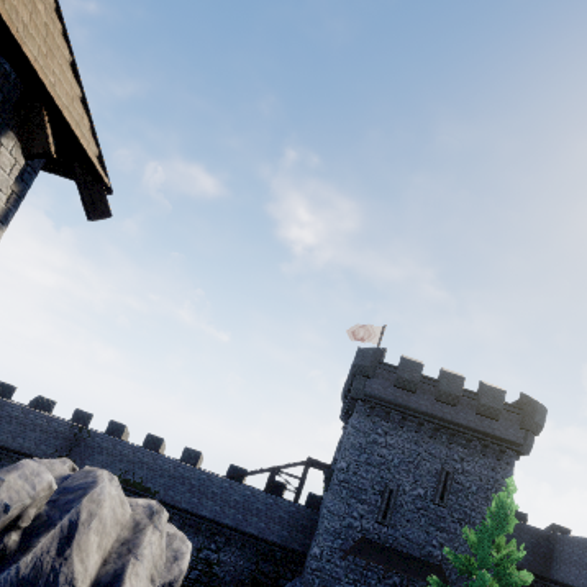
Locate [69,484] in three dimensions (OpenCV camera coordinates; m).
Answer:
(-3.54, 3.06, 8.26)

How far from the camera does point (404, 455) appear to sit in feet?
99.6

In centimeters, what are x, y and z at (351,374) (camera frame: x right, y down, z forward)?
(387, 543, 3405)

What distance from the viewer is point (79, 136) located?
6.26 metres

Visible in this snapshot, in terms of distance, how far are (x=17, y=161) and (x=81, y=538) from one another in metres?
5.03

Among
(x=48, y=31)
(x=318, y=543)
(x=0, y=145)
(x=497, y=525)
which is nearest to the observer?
(x=0, y=145)

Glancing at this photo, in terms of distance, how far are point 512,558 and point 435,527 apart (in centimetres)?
839

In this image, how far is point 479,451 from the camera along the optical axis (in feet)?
99.6

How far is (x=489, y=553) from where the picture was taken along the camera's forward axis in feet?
66.9

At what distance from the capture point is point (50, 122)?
616cm

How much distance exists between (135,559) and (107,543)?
0.48m

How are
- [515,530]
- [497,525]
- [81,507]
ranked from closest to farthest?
[81,507] < [497,525] < [515,530]

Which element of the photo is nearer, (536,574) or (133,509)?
(133,509)

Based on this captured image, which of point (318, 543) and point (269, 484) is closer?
point (318, 543)

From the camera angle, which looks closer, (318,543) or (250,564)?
(318,543)

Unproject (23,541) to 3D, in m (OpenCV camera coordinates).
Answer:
(-3.56, 3.31, 6.85)

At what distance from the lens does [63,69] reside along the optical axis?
6.53 m

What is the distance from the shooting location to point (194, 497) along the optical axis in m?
32.6

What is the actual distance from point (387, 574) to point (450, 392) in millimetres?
10807

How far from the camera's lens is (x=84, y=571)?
23.0 ft

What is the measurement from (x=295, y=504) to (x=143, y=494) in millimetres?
9656

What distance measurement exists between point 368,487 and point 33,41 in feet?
94.3

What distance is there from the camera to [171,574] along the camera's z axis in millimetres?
8563
